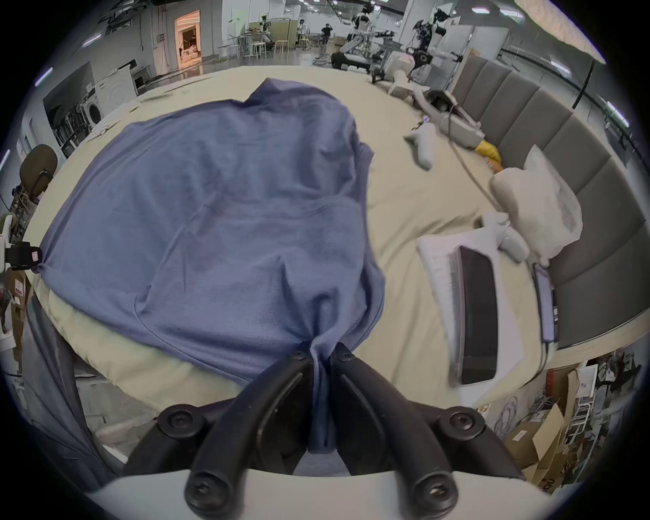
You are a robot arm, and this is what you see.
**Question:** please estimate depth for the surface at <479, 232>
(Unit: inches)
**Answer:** 8.9 inches.

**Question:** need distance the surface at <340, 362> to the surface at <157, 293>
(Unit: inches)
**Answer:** 6.5 inches.

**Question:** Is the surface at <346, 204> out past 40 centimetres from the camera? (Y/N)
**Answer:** N.

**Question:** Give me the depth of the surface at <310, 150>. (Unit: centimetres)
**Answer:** 22.6 centimetres.

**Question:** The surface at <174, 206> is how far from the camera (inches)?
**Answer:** 7.0 inches.

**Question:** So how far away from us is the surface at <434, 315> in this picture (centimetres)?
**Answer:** 17.3 centimetres.

